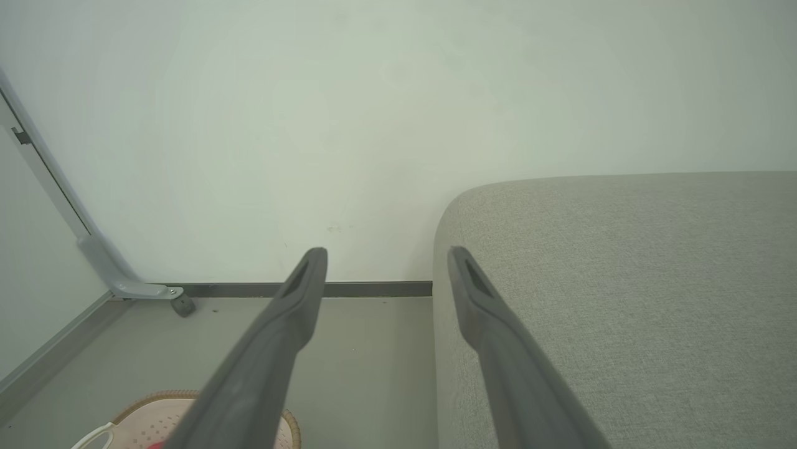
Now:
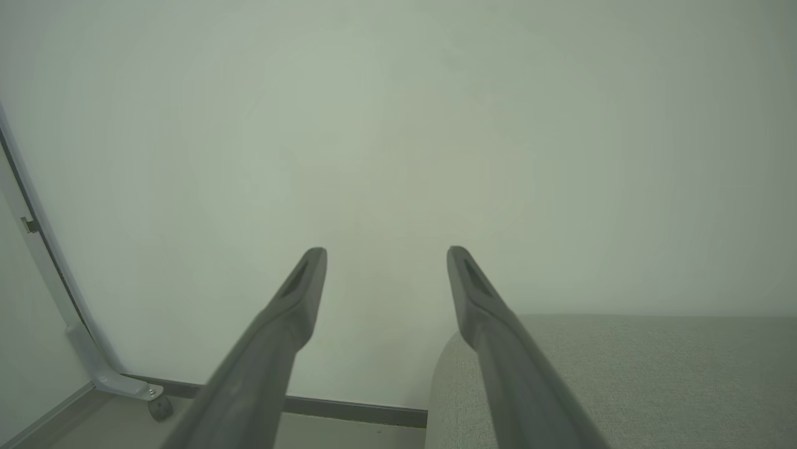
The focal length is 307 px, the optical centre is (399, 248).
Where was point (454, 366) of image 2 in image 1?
[457, 217]
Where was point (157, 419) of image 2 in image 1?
[182, 315]
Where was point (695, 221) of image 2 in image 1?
[648, 94]
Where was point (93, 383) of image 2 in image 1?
[112, 291]
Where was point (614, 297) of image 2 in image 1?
[580, 165]
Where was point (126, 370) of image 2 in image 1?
[141, 279]
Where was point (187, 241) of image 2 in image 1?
[195, 137]
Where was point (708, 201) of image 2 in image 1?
[660, 75]
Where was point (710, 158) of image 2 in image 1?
[664, 37]
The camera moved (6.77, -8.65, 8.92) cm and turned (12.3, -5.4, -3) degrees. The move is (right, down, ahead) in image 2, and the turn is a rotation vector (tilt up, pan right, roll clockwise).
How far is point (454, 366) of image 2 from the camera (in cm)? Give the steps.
In image 1: (457, 217)
Lens distortion: small
Corrected for the turn = (457, 217) rotated by (-12.3, 5.4, 3) degrees = (488, 287)
Parallax in y = 287 − 366 = -79 px
Pixels from centre = 287 − 248 = 39 px
Depth = (focal length × move down − pixels from centre × move ahead) ÷ parallax = (307 × (-8.65) − 39 × 8.92) ÷ (-79) = (-2655.55 − 347.88) ÷ (-79) = -3003.43 ÷ (-79) = 38.0 cm
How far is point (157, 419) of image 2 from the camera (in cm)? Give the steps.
In image 1: (182, 315)
Lens distortion: too large to triangulate
Estimated depth ≈ 69.0 cm
